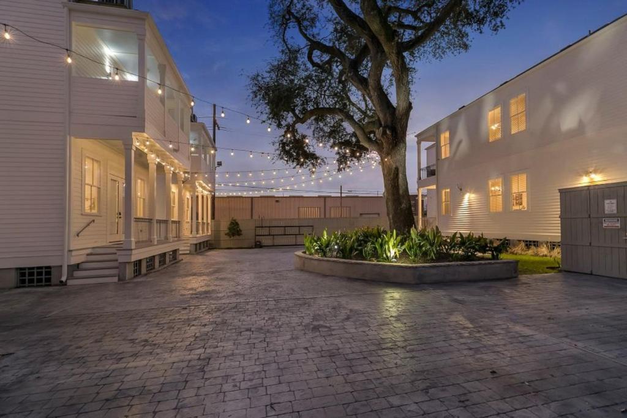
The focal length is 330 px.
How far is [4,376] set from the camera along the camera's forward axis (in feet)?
10.1

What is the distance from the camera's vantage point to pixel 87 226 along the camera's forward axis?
8711 mm

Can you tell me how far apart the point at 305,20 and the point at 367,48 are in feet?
8.34

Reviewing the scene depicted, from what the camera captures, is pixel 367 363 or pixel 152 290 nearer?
pixel 367 363

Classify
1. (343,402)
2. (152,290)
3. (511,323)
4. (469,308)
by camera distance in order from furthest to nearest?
(152,290)
(469,308)
(511,323)
(343,402)

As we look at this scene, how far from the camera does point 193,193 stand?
15141mm

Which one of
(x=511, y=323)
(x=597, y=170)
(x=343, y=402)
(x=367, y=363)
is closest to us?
(x=343, y=402)

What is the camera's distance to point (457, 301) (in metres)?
5.46

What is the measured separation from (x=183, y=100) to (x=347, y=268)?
10276 millimetres

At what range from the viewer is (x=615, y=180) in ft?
29.1

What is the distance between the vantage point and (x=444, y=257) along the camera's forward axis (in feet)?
26.3

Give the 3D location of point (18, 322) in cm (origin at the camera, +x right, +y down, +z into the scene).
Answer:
(-436, 168, 482)

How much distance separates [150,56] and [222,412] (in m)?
10.7

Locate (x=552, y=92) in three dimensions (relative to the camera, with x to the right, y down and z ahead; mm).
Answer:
(7856, -3812, 10711)

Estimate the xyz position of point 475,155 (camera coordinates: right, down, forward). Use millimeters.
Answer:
(7265, -2403, 14625)

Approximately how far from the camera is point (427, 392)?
2623 millimetres

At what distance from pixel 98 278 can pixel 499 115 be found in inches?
592

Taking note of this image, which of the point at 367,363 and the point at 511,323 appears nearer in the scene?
the point at 367,363

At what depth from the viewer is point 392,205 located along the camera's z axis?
386 inches

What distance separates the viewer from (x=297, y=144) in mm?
12820

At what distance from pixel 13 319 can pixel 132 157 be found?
460 centimetres

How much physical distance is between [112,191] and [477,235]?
14.3 metres

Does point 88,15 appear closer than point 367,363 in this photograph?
No
